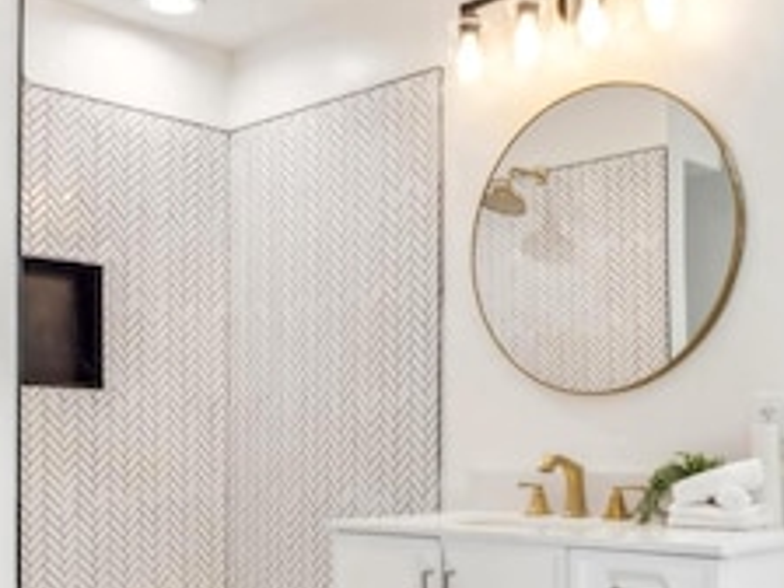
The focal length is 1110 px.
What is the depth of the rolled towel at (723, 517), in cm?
216.2
